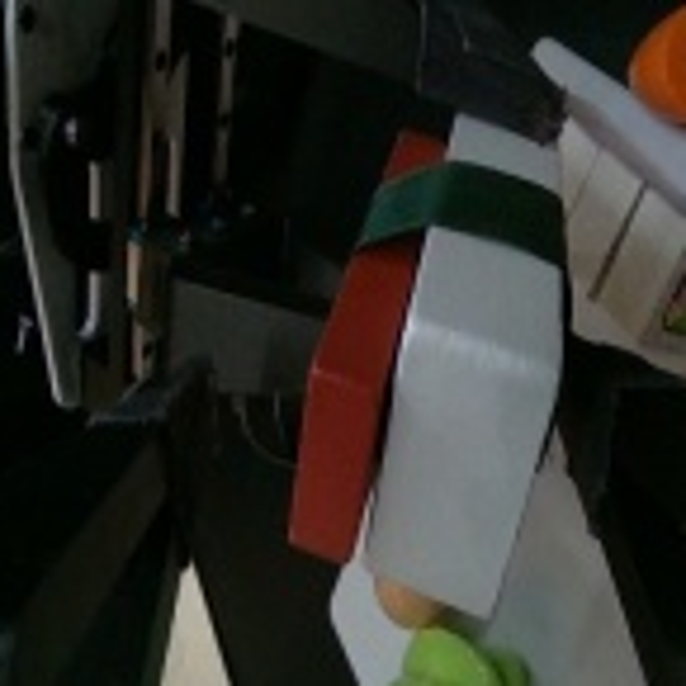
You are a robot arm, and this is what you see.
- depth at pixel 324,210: 0.512m
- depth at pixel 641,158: 0.284m
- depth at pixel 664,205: 0.240m
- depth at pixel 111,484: 0.097m
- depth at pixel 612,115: 0.302m
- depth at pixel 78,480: 0.098m
